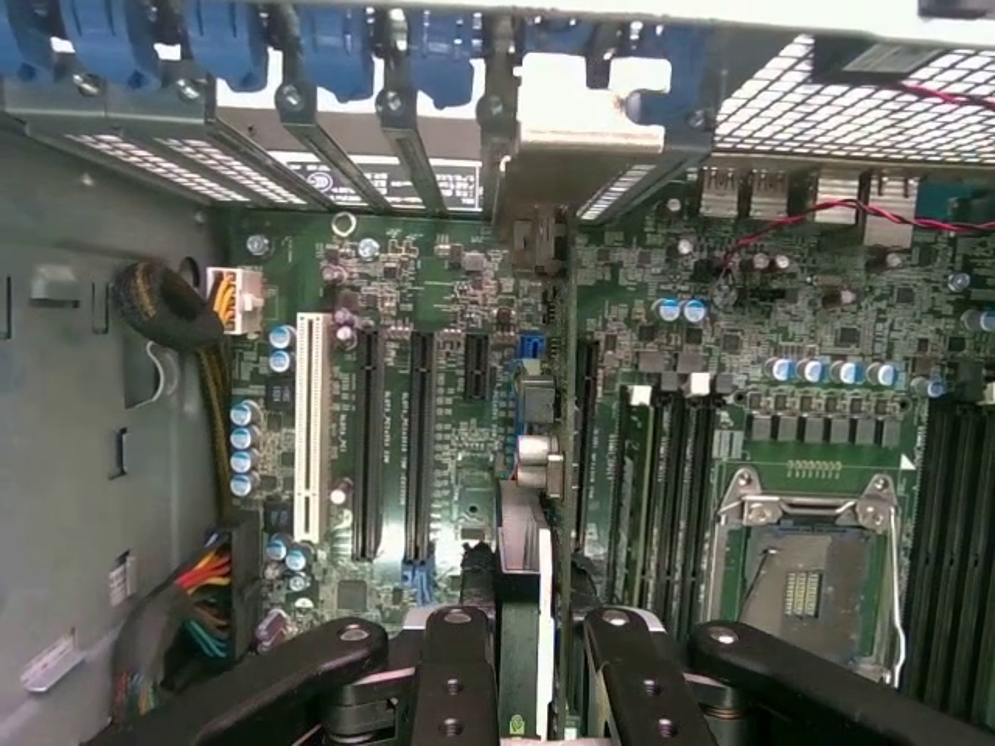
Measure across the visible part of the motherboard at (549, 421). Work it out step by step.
Actual size ≈ 27.5 cm
Edges: (234, 396), (925, 452)
Size in the image = √((925 − 234)² + (452 − 396)²) = 693 px
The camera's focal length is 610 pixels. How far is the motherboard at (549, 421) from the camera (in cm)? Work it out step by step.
Distance from the camera = focal length × actual size / size in the image = 610 × 27.5 / 693 = 24.2 cm
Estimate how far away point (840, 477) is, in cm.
24.4
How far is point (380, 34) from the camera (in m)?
0.11
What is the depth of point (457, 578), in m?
0.24
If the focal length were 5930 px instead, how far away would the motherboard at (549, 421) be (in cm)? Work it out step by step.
Distance from the camera = focal length × actual size / size in the image = 5930 × 27.5 / 693 = 235.3 cm
